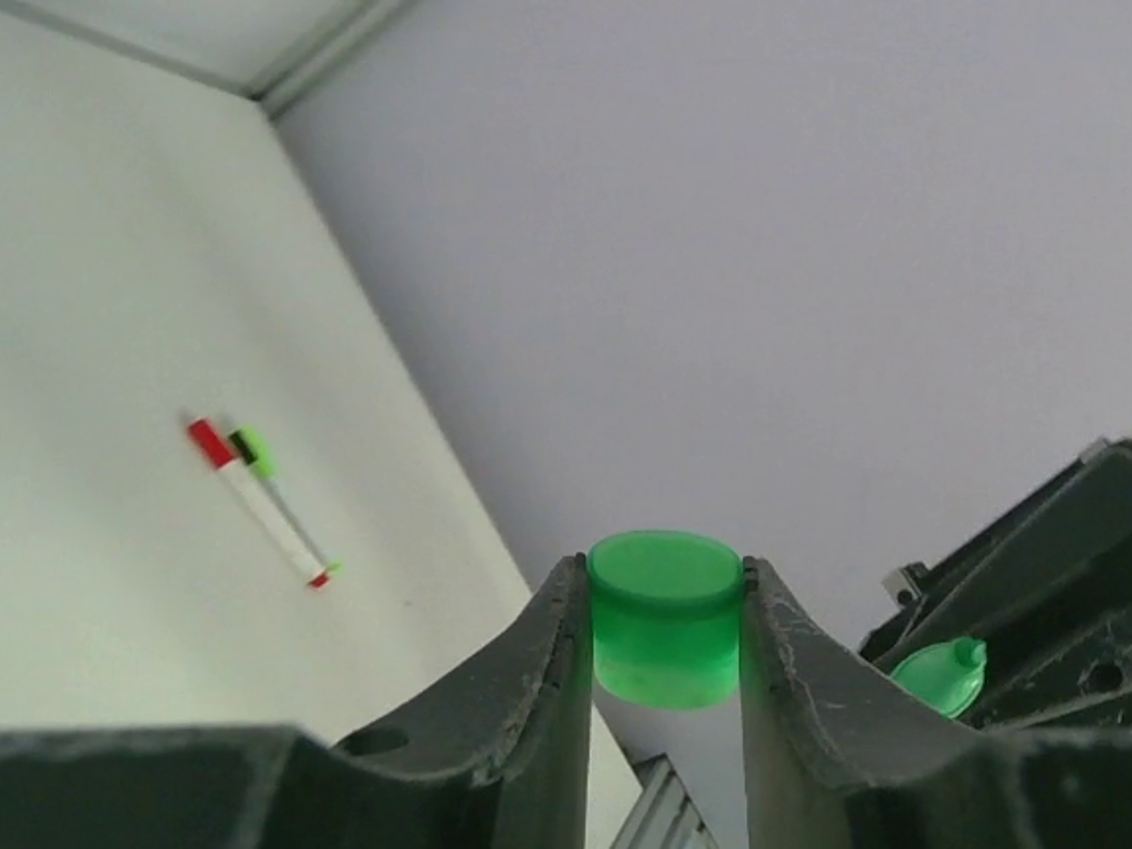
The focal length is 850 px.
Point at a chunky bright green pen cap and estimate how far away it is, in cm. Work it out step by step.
Location: (665, 574)
Edges: (665, 531), (665, 708)
Size in the image = 708 - 531 = 177 px
Actual size ≈ 2.9 cm
Depth = focal length × actual size / size in the image = 850 × 2.9 / 177 = 13.9 cm
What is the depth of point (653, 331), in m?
0.748
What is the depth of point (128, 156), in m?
0.567
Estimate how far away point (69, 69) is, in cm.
55.7
